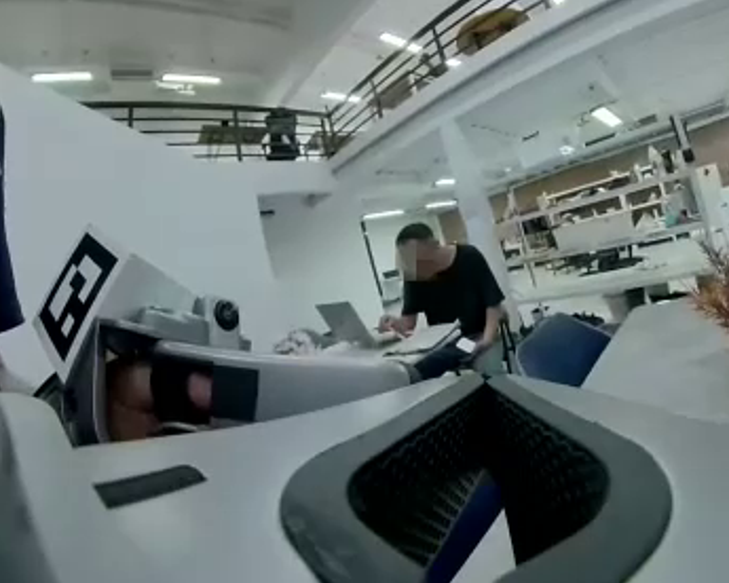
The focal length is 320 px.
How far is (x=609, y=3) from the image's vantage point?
1.274 metres

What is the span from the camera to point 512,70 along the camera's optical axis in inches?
84.88

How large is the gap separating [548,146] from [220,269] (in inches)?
126.65

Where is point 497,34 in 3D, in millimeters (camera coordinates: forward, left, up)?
(2557, -1239, 2768)

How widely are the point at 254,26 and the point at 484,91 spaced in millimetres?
4626

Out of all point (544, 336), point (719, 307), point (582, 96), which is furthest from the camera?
point (582, 96)

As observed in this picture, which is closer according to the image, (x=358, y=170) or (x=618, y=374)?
(x=618, y=374)

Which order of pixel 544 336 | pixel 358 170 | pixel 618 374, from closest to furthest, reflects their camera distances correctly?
1. pixel 618 374
2. pixel 544 336
3. pixel 358 170

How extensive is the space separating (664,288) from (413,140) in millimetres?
3090

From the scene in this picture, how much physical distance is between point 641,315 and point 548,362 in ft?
1.150

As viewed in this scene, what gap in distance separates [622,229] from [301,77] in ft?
19.738

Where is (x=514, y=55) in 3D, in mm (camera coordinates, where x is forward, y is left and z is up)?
(2082, -1165, 2042)

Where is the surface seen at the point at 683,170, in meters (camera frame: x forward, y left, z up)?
(1.375, -2.169, 0.791)

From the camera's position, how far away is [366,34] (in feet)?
17.145

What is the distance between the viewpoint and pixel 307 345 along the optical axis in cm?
132.6

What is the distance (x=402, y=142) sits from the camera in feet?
11.736

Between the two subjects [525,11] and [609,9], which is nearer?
[609,9]

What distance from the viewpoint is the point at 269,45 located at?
5.091m

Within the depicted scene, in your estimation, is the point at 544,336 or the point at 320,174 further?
the point at 320,174

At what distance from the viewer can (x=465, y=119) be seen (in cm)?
311.2

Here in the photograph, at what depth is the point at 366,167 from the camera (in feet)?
14.298

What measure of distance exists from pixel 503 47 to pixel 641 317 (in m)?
2.624

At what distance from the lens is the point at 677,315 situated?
0.591 m
